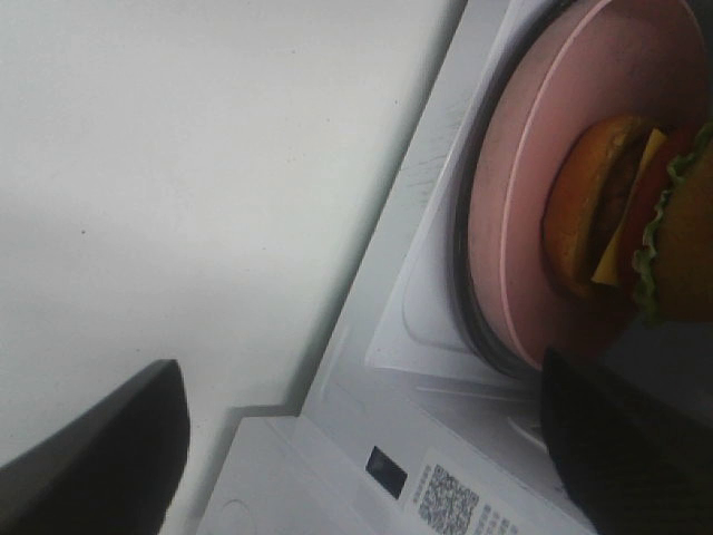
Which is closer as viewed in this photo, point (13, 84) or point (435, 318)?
point (13, 84)

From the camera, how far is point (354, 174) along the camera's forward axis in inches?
11.61

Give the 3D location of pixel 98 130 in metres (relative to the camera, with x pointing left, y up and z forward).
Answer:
(0.098, 0.045, 0.214)

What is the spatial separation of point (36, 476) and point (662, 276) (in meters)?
0.27

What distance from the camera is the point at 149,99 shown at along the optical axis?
22.2cm

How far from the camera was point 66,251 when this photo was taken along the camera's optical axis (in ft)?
0.72

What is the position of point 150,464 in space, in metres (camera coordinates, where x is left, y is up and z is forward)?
(0.035, -0.037, 0.096)

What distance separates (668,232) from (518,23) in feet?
0.40

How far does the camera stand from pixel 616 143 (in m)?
0.29

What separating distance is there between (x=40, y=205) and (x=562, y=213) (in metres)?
0.25

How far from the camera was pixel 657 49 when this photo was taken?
0.32 meters

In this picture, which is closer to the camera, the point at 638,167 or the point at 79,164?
the point at 79,164

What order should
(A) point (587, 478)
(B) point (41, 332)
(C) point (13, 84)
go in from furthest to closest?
(B) point (41, 332) > (C) point (13, 84) > (A) point (587, 478)

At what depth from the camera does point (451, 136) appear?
10.55 inches

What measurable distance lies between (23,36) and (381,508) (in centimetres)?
20.6

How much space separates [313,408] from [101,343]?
0.10 m

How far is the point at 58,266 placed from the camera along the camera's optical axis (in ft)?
0.72

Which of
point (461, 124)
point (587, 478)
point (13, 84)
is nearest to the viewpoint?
point (587, 478)

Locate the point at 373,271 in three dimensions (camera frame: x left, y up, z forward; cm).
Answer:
(-0.8, -1.2, 27.3)

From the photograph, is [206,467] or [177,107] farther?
[206,467]

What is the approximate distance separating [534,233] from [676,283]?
7.7 centimetres

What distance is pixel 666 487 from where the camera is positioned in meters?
0.07

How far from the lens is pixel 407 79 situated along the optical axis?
299mm
